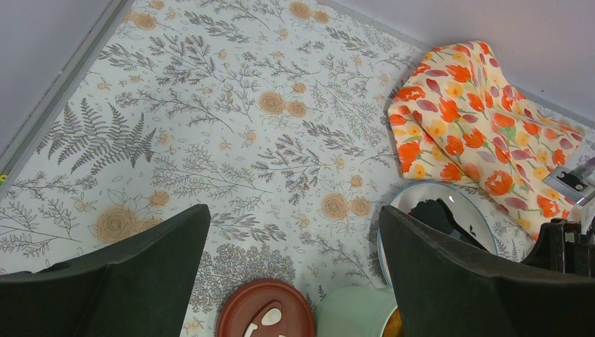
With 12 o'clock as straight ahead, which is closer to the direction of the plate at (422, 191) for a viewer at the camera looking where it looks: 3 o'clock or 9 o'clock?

3 o'clock

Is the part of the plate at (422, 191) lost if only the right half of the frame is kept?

no

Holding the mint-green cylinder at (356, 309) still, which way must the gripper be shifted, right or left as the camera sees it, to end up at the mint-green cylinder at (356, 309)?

right

